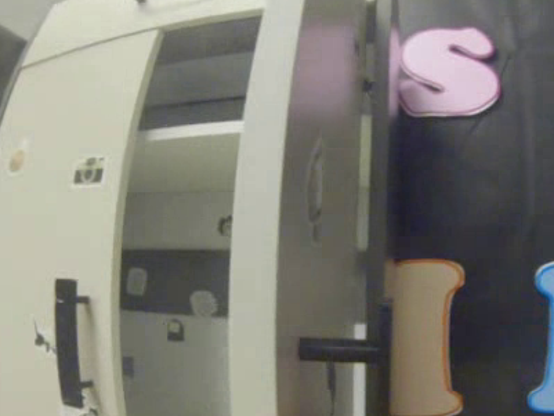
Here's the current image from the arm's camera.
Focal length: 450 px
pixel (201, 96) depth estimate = 27.5 inches
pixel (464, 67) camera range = 28.2 inches
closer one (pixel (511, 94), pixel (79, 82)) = pixel (79, 82)
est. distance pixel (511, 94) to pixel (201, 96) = 20.7 inches
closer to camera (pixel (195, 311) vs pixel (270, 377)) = pixel (270, 377)
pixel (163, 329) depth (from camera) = 29.5 inches
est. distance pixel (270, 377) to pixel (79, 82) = 17.6 inches
